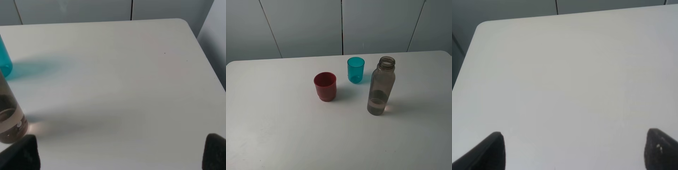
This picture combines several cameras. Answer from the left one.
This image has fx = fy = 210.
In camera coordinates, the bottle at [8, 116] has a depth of 342 millimeters.
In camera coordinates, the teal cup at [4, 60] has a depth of 486 millimeters.
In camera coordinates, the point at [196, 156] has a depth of 386 millimeters.
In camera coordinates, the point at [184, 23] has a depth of 665 millimeters.
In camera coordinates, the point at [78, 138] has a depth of 400 millimeters.
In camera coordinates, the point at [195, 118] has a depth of 439 millimeters.
